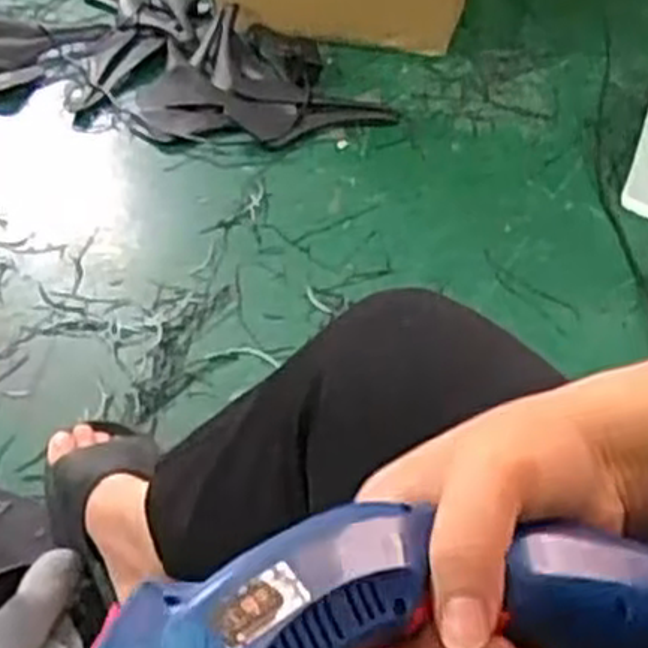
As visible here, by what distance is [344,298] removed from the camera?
1123mm

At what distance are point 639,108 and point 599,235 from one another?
26.5 cm

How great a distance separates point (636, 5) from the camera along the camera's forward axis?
1468 mm

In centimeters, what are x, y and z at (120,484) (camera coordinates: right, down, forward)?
(-16.3, 12.5, 83.1)

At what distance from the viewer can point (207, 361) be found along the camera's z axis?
106.7 cm

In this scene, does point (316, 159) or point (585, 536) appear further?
point (316, 159)

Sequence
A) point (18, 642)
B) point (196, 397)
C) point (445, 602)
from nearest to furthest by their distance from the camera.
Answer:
point (445, 602)
point (18, 642)
point (196, 397)

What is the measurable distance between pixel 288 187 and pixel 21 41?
0.52 m

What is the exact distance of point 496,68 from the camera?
4.577ft

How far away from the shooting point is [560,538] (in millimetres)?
354

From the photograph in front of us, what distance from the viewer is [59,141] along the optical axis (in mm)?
1341

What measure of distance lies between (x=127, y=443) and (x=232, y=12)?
77.0cm

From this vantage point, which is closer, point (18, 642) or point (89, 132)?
point (18, 642)

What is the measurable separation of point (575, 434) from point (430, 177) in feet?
3.02

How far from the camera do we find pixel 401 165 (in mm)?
1281

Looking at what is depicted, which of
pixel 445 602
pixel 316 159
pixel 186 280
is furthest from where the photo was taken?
pixel 316 159

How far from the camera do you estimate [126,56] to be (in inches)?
56.88

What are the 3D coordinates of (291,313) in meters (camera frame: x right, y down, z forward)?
(-0.036, -0.013, 1.111)

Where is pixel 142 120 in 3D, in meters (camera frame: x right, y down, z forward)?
(-0.247, -0.277, 1.351)

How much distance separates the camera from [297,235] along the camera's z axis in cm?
119.3

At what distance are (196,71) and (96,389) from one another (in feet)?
1.78
